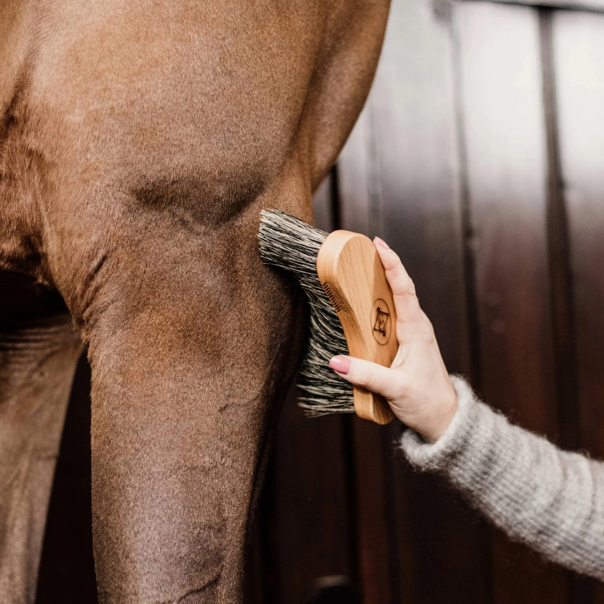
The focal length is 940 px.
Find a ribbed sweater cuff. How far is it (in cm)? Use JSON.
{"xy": [450, 435], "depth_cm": 84.7}
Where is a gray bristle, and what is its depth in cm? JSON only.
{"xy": [323, 316], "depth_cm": 81.1}
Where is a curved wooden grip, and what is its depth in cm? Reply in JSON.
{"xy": [360, 308], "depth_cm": 76.8}
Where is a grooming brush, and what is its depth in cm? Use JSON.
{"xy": [336, 309], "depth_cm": 77.1}
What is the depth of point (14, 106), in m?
0.711
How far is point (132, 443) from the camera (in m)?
0.707
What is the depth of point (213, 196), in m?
0.724
